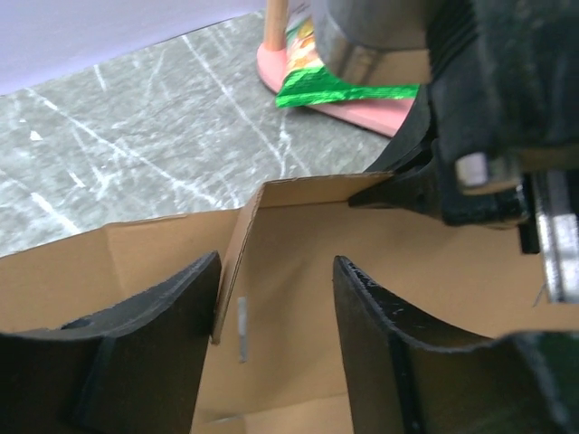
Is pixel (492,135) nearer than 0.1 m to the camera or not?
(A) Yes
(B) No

(A) Yes

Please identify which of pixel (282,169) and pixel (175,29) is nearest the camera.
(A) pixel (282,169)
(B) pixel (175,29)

(A) pixel (282,169)

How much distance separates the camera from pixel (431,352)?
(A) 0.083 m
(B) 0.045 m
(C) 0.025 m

(B) 0.045 m

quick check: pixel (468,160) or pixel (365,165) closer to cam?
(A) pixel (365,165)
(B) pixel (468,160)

(B) pixel (468,160)

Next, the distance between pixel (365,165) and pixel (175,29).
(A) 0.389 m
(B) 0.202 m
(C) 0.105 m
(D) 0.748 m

(A) 0.389 m

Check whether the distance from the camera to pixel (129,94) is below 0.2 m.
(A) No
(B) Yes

(A) No

